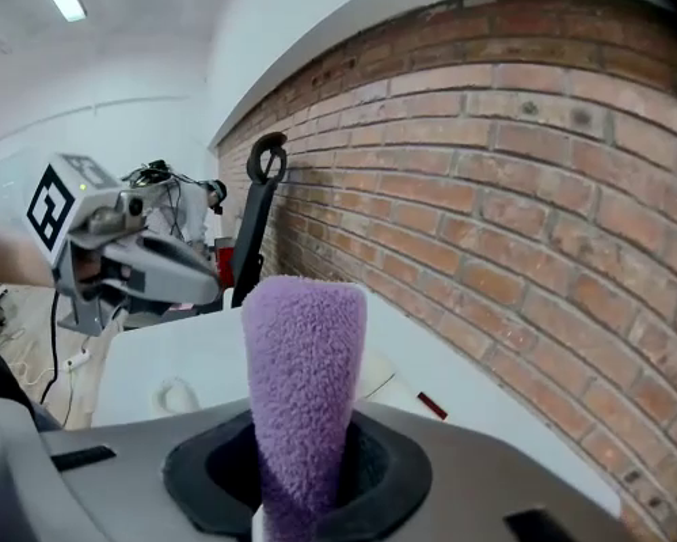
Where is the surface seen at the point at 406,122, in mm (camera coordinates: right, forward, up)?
(158, 408, 326)

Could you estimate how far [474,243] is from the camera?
0.35 metres

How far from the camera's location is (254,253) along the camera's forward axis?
1.949ft

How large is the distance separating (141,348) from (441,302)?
579mm

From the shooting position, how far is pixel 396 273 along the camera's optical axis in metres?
0.49

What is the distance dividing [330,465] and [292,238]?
2.901ft

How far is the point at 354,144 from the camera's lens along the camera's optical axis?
53.4cm

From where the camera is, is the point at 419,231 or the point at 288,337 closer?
the point at 288,337

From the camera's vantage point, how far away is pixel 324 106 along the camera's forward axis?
1.942 ft

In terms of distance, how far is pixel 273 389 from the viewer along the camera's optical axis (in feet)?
0.18

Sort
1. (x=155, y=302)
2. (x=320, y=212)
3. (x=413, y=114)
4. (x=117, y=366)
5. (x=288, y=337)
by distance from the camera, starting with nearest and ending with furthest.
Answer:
(x=288, y=337), (x=155, y=302), (x=117, y=366), (x=413, y=114), (x=320, y=212)

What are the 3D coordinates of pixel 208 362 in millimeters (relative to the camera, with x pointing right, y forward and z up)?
(-199, 257, -140)

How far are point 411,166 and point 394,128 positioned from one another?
108mm

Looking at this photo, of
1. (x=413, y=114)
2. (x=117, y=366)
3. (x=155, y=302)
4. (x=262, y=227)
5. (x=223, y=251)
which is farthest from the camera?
(x=223, y=251)

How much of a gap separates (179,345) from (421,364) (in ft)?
1.42

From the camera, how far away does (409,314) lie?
1.557 feet

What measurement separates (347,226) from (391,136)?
0.863 ft

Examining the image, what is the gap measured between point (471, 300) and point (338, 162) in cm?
50.8

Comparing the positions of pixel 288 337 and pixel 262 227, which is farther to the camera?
pixel 262 227

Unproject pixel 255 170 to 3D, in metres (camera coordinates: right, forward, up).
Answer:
(-0.241, 0.564, 0.312)

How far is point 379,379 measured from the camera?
0.21 metres

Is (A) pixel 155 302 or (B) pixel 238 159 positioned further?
(B) pixel 238 159

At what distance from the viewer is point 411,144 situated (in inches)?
16.18
